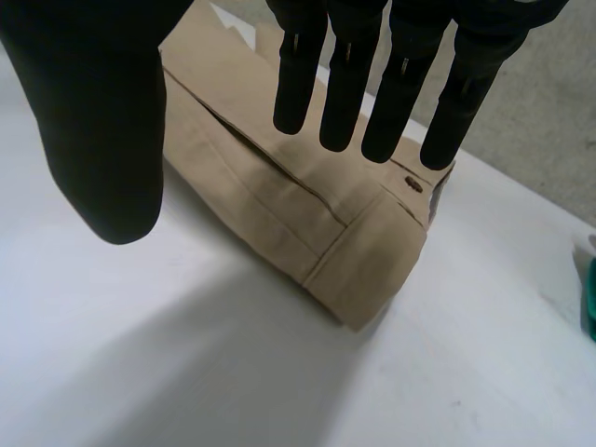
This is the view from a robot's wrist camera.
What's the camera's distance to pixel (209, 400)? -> 149 millimeters.
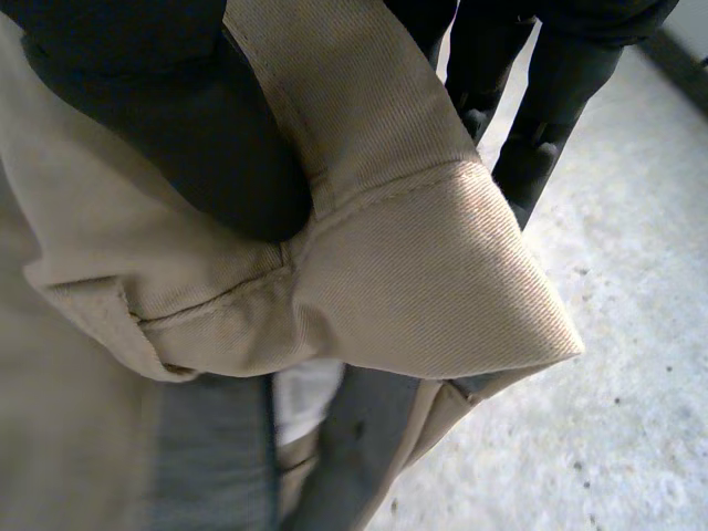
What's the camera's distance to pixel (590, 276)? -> 729 millimeters.
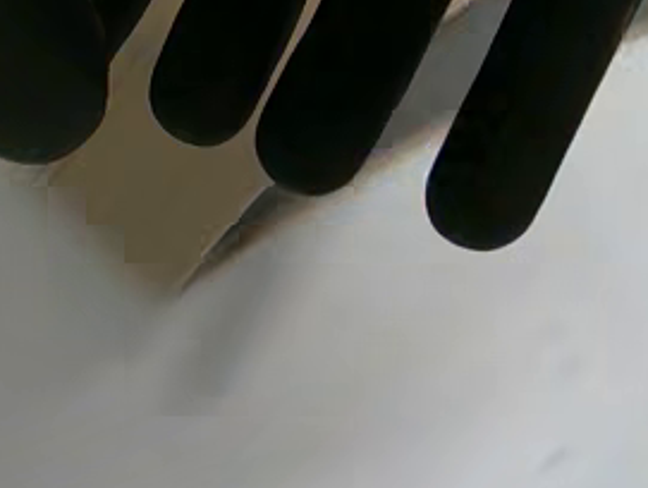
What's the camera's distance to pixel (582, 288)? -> 290 millimeters.
